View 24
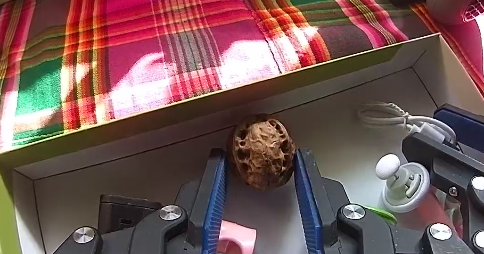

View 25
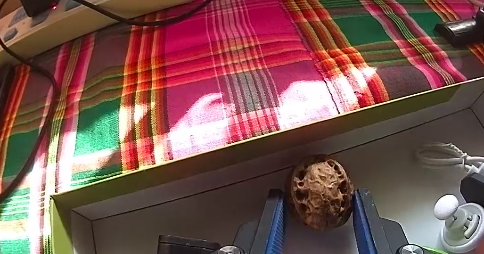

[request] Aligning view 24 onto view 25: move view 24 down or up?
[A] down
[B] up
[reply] [A]
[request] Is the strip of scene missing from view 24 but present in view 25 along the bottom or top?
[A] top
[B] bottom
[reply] [A]
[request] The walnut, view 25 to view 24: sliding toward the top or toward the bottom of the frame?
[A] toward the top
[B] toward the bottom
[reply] [A]
